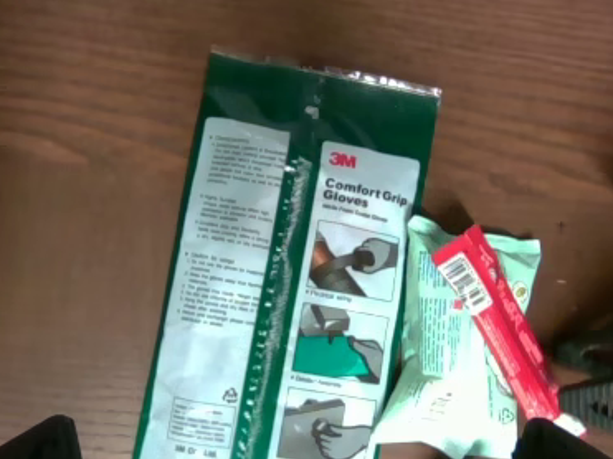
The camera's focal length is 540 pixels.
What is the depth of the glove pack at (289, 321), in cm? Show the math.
Physical size ≈ 13.0 cm
Edge pixels: (164, 301), (397, 339)
Apparent size = sqrt((397 - 164)^2 + (339 - 301)^2) = 236 px
Distance = focal length * physical size / apparent size = 540 * 13.0 / 236 = 29.7 cm
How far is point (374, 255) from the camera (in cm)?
30.4
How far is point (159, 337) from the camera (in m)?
0.290
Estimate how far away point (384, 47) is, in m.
0.326
